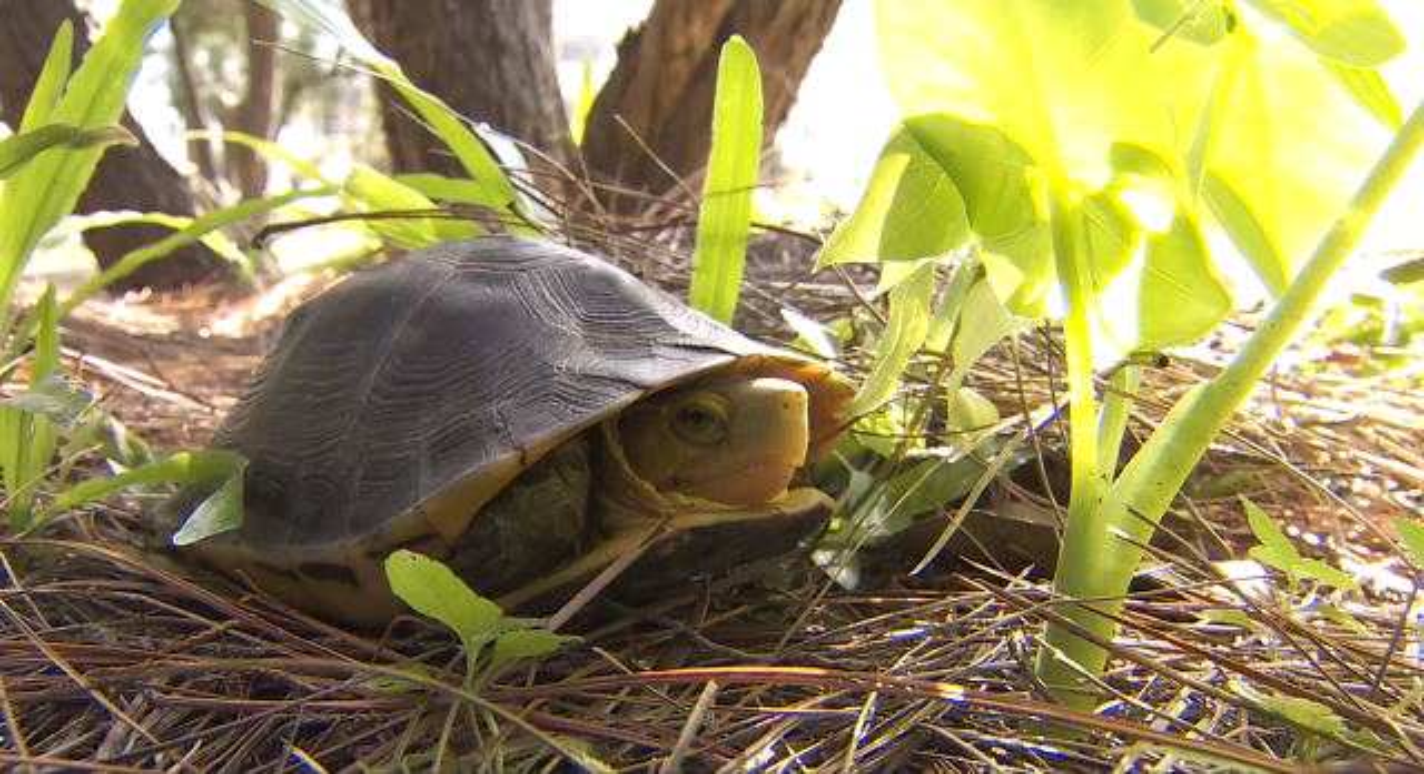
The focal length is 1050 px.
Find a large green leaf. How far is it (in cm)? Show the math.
Pixel: (728, 183)
Opposite edges: (715, 319), (744, 41)
Apparent span = sqrt((744 - 715)**2 + (319 - 41)**2) = 280 px
Physical span ~ 7.0 cm
Depth = focal length * physical span / apparent span = 1050 * 7.0 / 280 = 26.2 cm
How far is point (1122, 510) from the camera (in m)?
0.157
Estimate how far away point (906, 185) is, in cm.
16.5
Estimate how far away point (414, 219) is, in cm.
30.6
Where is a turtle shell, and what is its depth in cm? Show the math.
Pixel: (450, 403)
Opposite edges: (170, 517), (817, 363)
Apparent span = sqrt((817 - 170)**2 + (517 - 363)**2) = 665 px
Physical span ~ 14.0 cm
Depth = focal length * physical span / apparent span = 1050 * 14.0 / 665 = 22.1 cm
